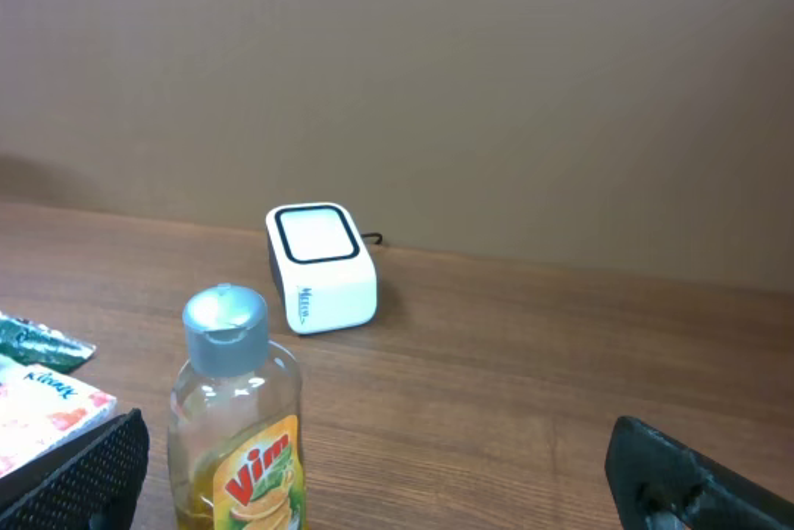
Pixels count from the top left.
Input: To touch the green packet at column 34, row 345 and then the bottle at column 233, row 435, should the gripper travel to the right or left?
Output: right
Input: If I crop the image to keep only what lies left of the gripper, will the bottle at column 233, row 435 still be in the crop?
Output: yes
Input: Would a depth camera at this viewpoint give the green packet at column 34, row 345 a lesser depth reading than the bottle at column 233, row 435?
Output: no
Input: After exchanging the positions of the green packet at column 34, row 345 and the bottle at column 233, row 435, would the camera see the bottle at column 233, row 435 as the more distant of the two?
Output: yes
